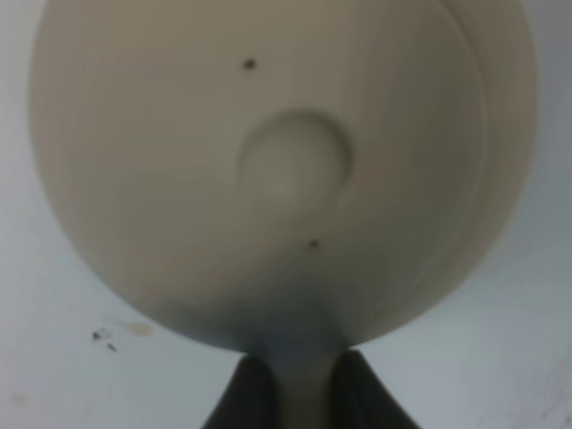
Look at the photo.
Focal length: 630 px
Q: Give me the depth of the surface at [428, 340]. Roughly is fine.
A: Approx. 193 mm
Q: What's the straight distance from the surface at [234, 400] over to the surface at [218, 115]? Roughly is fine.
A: Approx. 76 mm
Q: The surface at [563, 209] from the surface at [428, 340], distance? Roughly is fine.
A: Approx. 55 mm
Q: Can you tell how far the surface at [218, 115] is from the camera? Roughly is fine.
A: Approx. 152 mm
